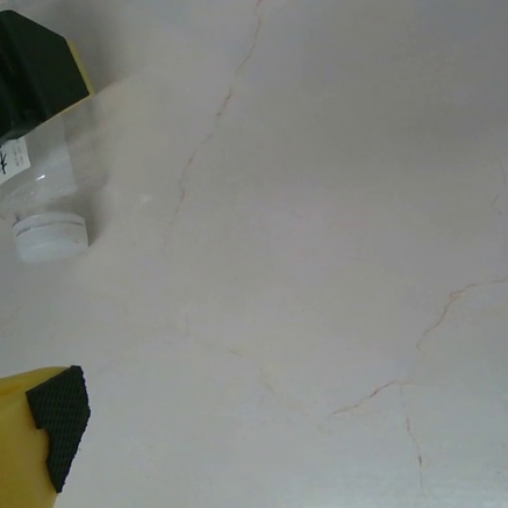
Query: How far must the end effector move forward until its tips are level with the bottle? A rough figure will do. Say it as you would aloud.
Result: Eighteen centimetres
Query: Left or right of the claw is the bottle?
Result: Left
